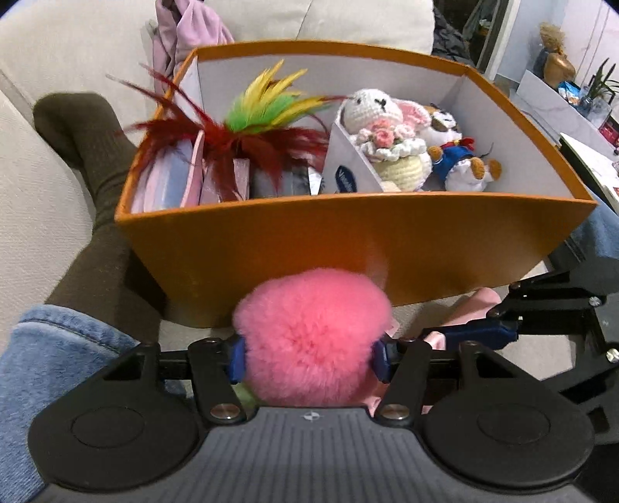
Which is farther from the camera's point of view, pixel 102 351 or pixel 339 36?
pixel 339 36

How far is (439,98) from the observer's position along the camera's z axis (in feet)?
0.853

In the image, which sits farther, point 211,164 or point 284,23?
point 284,23

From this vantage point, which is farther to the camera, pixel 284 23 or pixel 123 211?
pixel 284 23

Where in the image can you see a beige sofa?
[58, 50]

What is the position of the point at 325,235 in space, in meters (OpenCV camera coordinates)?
(0.004, -0.007, 0.109)

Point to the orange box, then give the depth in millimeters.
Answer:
(348, 240), 114 millimeters

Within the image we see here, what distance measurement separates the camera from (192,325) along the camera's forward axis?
0.570 ft

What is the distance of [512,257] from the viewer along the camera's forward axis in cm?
16.3

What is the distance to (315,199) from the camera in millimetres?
92

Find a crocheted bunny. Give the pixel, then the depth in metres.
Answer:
(387, 132), 0.194 metres

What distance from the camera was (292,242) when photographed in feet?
0.358

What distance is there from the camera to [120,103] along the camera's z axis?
0.239m

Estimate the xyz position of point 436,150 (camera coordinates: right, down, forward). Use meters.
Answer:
(0.108, -0.091, 0.223)

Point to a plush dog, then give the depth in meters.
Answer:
(460,163), 0.219 meters

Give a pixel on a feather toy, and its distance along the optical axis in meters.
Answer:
(255,120), 0.166 meters

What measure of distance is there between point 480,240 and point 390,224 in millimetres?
65

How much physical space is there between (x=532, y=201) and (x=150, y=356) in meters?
0.177

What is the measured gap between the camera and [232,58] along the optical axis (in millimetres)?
199

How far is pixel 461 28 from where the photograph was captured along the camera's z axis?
1927 mm

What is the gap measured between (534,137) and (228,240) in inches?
9.61

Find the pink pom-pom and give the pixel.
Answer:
[313,337]

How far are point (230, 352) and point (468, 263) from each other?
0.141 metres
